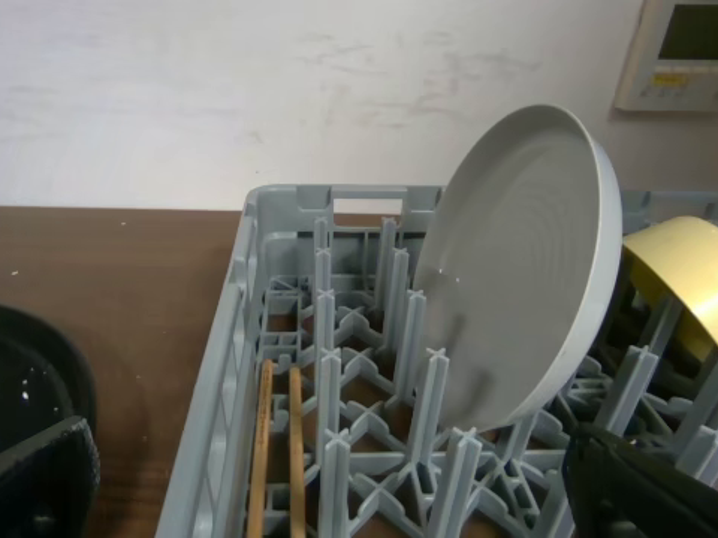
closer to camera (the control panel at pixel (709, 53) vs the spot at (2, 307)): spot at (2, 307)
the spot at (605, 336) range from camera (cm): 40.1
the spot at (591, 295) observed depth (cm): 20.0
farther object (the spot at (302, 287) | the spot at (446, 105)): spot at (446, 105)
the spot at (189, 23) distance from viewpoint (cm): 51.4
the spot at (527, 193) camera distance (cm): 29.4
